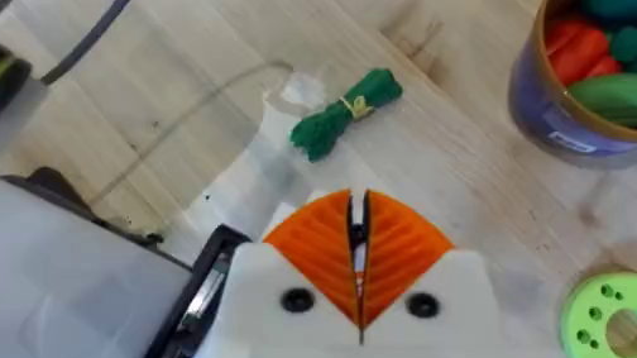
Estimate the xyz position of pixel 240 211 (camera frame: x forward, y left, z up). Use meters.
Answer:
(0.393, 0.065, -0.028)

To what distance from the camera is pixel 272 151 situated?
400 mm

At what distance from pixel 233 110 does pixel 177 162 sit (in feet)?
0.214

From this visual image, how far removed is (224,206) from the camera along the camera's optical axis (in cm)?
39.5

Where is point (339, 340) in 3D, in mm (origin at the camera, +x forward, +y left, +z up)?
(105, -5, -37)

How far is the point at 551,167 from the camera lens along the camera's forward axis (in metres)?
0.369

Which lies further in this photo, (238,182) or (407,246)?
(238,182)

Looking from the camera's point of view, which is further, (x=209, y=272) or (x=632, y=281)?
(x=632, y=281)

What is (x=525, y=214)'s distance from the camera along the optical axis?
0.365 meters

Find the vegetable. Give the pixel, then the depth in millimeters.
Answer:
[341, 111], 377 millimeters

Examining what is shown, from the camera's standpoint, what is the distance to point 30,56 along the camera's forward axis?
1.458ft

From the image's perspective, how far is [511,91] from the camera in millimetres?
383

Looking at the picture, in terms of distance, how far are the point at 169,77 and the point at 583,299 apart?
386 millimetres

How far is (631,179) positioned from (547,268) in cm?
10.2

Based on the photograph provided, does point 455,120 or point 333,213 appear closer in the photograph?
point 333,213

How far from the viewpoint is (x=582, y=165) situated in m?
0.367

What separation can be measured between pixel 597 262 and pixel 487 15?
22.7 centimetres

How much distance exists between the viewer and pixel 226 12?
1.409 ft
